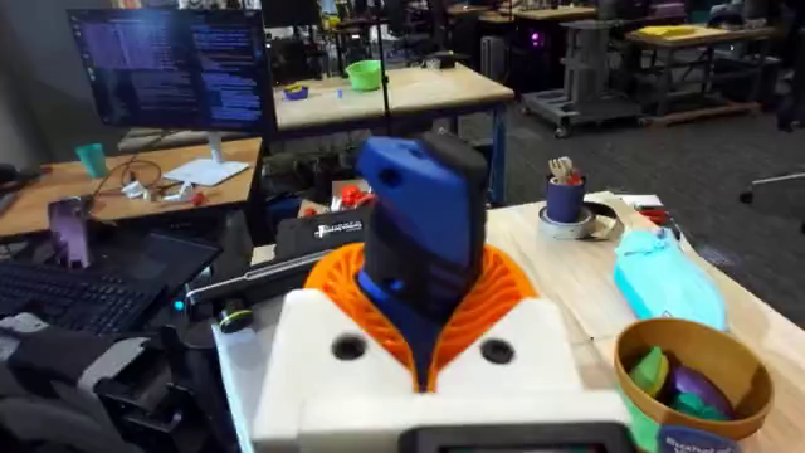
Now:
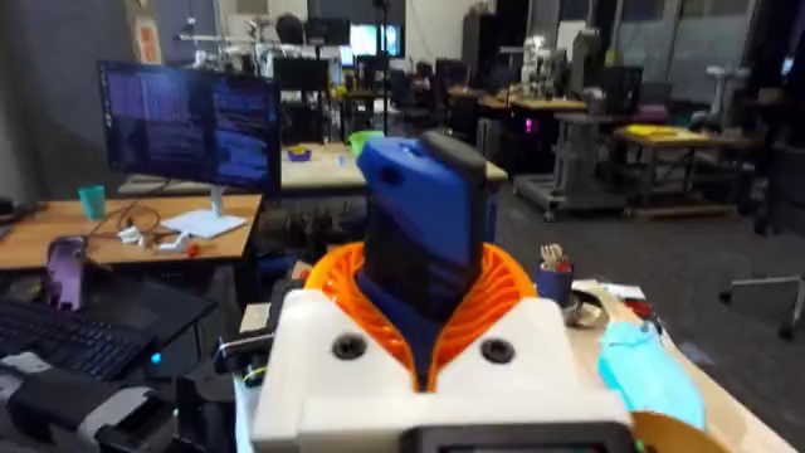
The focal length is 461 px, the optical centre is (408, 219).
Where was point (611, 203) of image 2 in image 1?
[626, 112]
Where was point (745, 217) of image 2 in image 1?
[768, 113]
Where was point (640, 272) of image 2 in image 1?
[656, 179]
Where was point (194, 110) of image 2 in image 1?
[176, 54]
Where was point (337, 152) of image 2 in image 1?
[336, 86]
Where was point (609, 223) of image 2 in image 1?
[623, 134]
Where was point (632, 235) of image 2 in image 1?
[647, 144]
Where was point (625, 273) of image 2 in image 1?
[640, 182]
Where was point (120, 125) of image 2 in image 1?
[103, 78]
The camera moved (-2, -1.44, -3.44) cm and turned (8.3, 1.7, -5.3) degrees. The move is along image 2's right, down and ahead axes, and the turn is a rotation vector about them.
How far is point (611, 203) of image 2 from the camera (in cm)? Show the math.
Match in image 1: (626, 112)
Lens distortion: small
With the camera's turn undone = (626, 112) rotated by (-8.3, -1.7, 5.3) degrees = (611, 201)
Parallax in y = 201 − 203 = -2 px, too small to triangulate
Depth by eye ≈ 391.9 cm
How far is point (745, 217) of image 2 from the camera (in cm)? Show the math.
Match in image 1: (768, 113)
Lens distortion: small
With the camera's turn undone = (768, 113) rotated by (-8.3, -1.7, 5.3) degrees = (746, 214)
Parallax in y = 214 − 217 = -3 px, too small to triangulate
Depth by eye ≈ 388.6 cm
